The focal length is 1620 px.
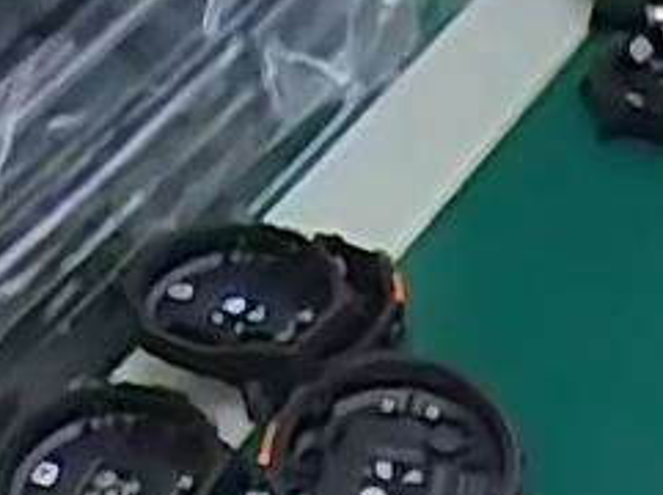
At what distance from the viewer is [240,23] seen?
40.4cm

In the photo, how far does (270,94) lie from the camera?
0.44 m

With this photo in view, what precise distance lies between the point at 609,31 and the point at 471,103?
0.06 meters

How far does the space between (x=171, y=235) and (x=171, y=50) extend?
0.150 ft

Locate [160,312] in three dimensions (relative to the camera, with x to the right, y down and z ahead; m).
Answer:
(-0.040, 0.015, 0.383)

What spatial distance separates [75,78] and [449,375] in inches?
4.36

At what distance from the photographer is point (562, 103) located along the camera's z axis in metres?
0.45

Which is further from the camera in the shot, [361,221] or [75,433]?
[361,221]

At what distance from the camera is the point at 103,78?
1.217ft

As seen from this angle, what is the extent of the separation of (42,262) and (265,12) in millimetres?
99

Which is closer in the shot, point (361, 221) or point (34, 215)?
point (34, 215)

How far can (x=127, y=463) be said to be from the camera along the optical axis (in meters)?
0.36

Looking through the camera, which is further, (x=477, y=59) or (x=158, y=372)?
(x=477, y=59)

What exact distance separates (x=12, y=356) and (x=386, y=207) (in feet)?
0.57

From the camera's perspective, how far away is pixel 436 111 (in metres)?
0.52

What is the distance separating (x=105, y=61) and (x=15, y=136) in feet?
0.10

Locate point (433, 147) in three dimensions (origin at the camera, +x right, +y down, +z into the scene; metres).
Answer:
(0.033, -0.032, 0.522)

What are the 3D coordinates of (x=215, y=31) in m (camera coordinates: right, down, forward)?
(-0.028, -0.052, 0.394)

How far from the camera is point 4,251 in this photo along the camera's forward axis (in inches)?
14.03

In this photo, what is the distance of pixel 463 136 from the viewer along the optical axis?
521 millimetres

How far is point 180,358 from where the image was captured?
1.177ft
